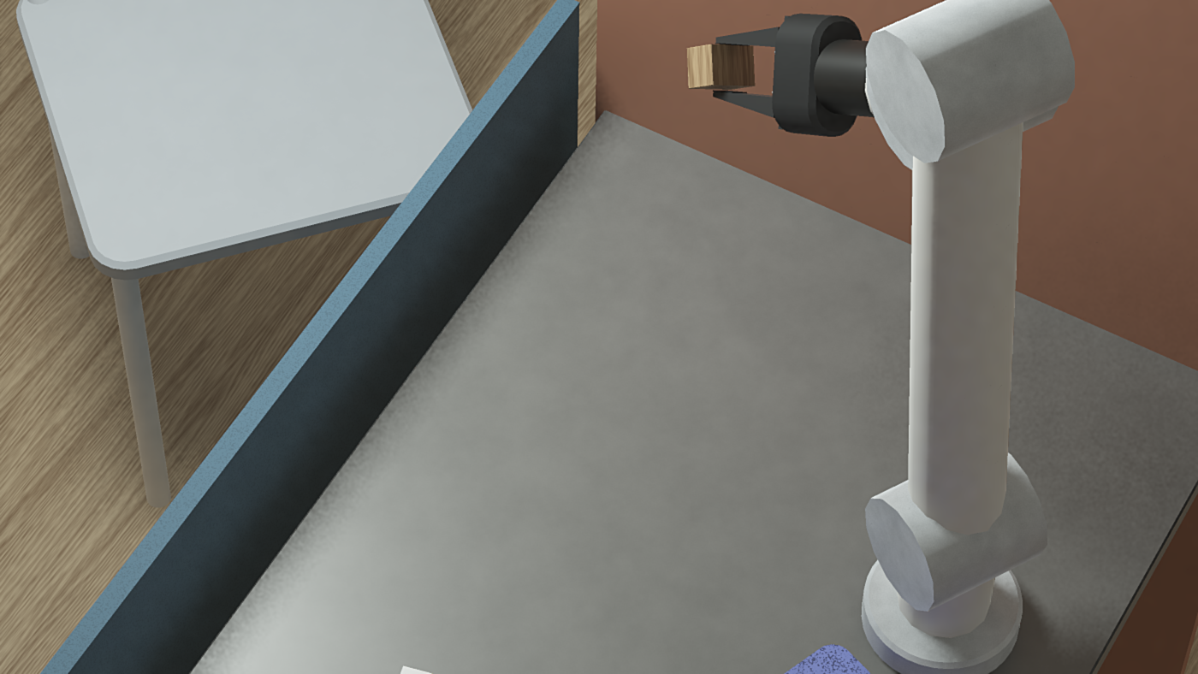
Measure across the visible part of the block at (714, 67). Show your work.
True size: about 5.7 cm
Edge pixels: (688, 67), (753, 67)
Apparent size = 753 - 688 = 65 px
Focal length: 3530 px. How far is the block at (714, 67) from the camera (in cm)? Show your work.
Distance = focal length * true size / apparent size = 3530 * 5.7 / 65 = 309.6 cm
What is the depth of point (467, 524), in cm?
317.9
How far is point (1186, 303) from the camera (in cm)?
322.8
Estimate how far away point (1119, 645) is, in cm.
369.3
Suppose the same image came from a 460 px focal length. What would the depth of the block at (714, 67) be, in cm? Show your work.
Distance = focal length * true size / apparent size = 460 * 5.7 / 65 = 40.3 cm
